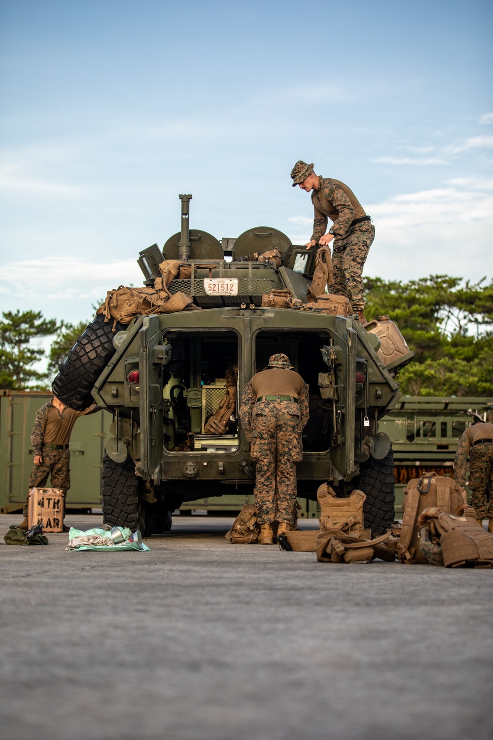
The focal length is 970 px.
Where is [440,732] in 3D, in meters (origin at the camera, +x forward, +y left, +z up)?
(2.09, -0.42, -0.78)

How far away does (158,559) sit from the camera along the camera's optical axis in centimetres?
661

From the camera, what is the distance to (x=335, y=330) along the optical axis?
895cm

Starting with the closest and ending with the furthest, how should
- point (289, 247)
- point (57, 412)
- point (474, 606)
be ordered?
point (474, 606)
point (289, 247)
point (57, 412)

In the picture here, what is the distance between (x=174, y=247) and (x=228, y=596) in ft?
24.2

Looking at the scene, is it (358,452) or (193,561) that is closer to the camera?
(193,561)

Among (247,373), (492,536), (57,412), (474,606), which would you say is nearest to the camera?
(474,606)

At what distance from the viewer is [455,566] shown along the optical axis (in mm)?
6004

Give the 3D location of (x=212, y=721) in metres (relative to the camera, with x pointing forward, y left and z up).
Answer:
(2.17, 0.08, -0.79)

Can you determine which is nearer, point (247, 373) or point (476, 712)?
point (476, 712)

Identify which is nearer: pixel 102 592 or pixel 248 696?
pixel 248 696

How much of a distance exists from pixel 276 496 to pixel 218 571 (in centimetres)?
294

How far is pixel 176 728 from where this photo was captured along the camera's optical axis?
212 cm

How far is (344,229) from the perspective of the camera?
10.5 meters

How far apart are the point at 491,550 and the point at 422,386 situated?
31400mm

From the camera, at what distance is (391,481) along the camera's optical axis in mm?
9547

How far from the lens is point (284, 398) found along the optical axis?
8.48m

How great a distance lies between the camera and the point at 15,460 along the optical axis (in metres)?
18.5

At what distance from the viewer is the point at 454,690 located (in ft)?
8.13

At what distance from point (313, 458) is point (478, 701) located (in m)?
6.70

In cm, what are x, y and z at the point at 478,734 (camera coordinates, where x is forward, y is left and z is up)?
(209, -50, -78)

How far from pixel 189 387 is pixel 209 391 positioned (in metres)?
0.23

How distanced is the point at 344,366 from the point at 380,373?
2.64ft
